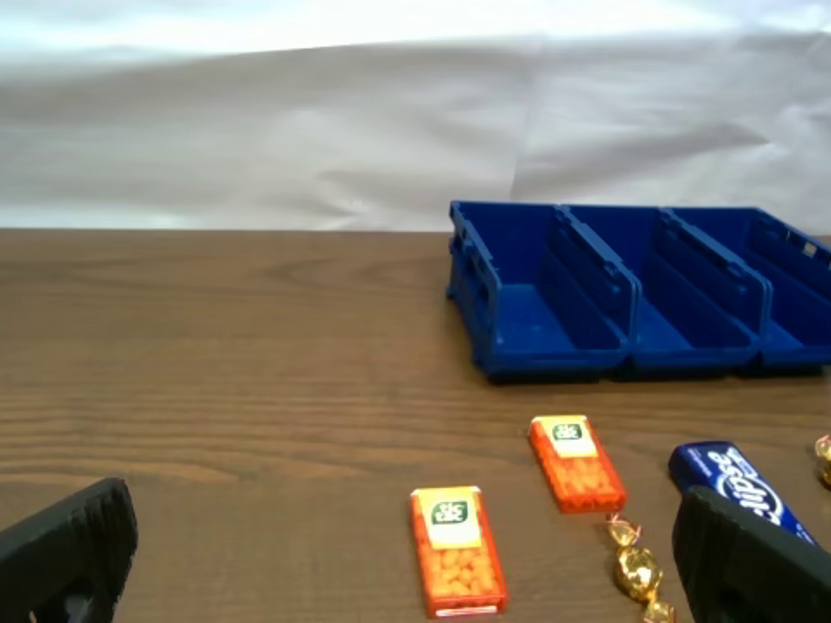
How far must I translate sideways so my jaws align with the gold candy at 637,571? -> right: 11.2 cm
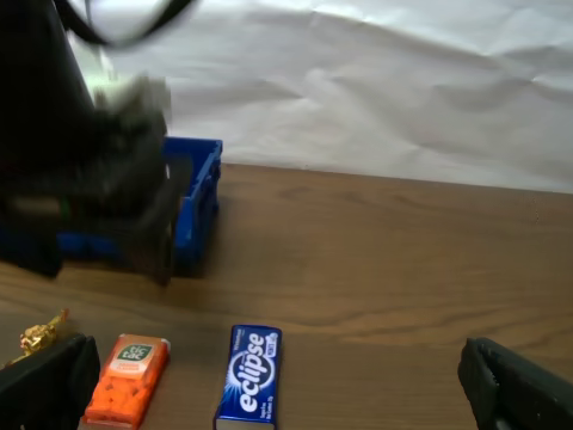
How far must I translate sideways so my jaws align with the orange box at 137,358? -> left: 10.3 cm
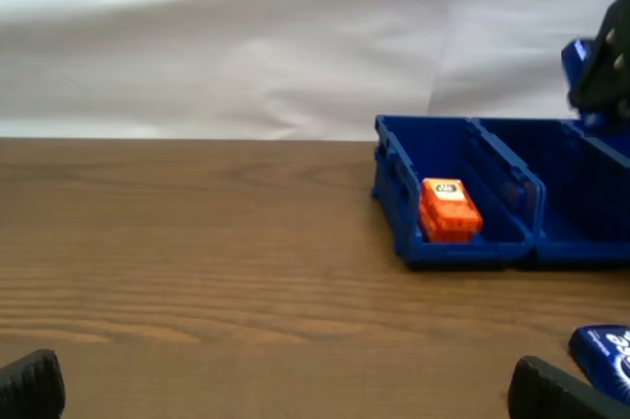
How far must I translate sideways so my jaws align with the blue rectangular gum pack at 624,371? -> right: 19.9 cm
